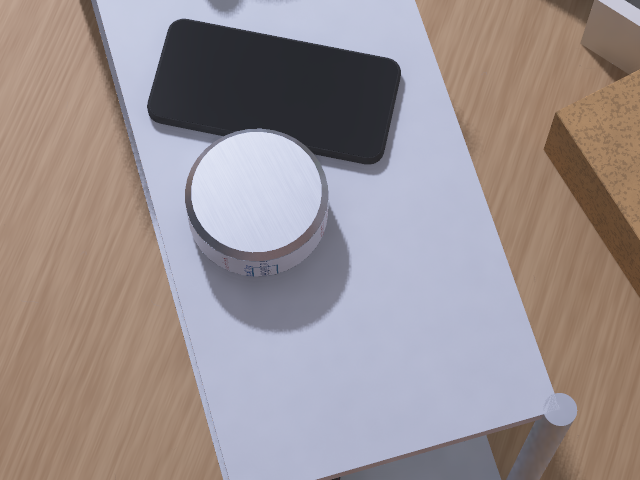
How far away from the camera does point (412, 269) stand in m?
0.994

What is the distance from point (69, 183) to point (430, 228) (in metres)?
0.407

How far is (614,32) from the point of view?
4.296 feet

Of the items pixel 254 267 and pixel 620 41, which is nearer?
pixel 254 267

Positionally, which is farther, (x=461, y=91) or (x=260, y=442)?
(x=461, y=91)

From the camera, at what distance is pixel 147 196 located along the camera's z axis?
129.4cm

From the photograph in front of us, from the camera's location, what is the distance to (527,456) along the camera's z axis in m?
1.047

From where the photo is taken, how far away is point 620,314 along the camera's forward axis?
1273 millimetres

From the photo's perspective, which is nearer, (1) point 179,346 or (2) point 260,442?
(2) point 260,442

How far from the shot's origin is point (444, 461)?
4.000ft

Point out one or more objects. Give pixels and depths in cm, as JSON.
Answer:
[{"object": "phone", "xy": [275, 89], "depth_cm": 102.7}]

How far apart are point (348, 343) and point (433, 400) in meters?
0.060

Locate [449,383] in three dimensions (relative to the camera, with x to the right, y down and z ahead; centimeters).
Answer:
(7.6, 8.4, 96.9)

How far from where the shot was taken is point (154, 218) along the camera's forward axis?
128.7 cm

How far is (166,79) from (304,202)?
0.427 ft

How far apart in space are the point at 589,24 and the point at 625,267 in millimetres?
201

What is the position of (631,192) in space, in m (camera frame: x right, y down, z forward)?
(0.232, -0.035, 1.233)

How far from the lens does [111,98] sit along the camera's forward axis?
4.384 feet
